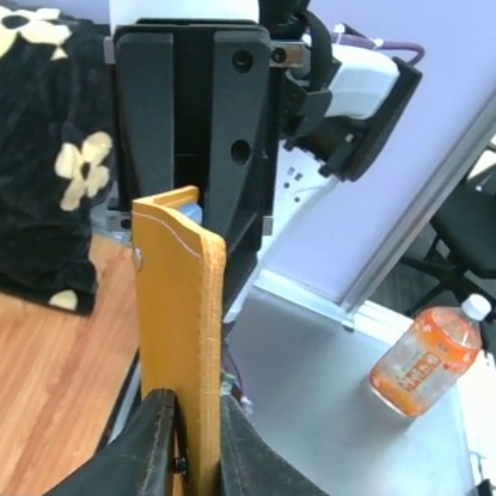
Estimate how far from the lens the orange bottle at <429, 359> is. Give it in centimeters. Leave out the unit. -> 81.1
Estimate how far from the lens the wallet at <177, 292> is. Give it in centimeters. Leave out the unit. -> 12.2
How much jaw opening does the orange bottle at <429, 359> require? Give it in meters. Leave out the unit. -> 0.089
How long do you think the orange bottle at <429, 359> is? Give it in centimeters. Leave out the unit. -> 20.3
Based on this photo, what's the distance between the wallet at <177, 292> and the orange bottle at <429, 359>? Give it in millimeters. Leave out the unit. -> 760
